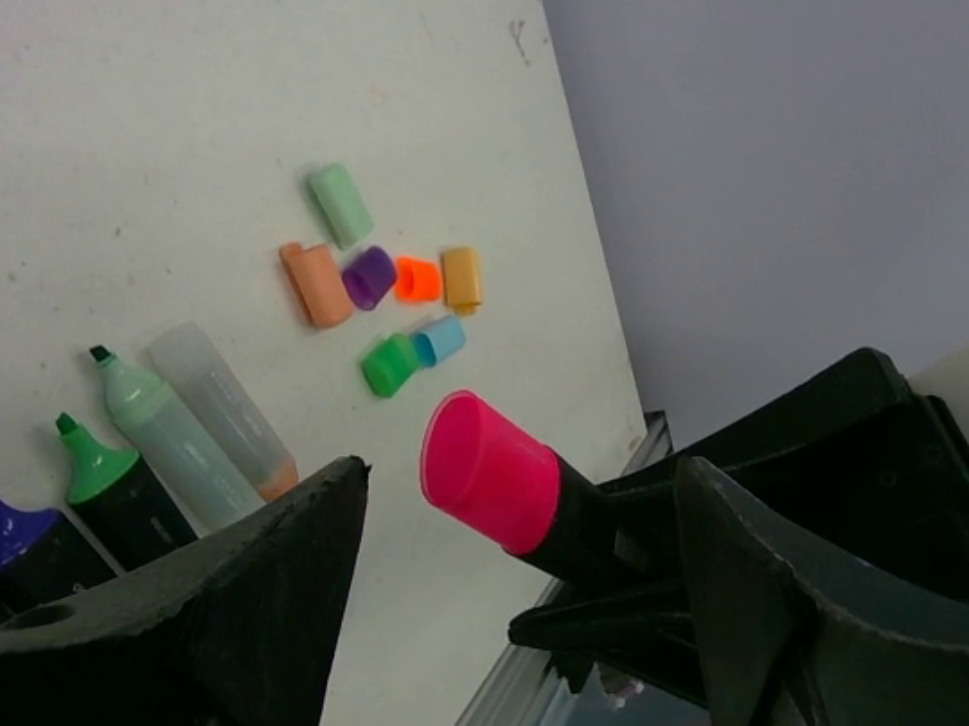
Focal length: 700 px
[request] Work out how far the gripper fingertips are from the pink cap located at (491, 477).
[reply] 0.4 inches, roughly.
